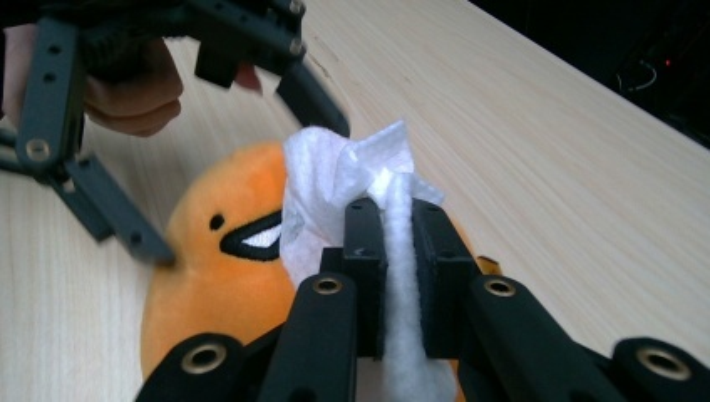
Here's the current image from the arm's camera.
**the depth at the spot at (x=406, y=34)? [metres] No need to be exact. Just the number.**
0.47

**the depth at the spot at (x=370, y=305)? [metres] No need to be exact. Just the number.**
0.07

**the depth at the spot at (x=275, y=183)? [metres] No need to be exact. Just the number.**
0.12

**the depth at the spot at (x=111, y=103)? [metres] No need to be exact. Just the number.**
0.17

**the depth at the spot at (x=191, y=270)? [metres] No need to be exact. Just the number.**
0.12

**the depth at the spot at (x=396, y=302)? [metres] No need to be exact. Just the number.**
0.08

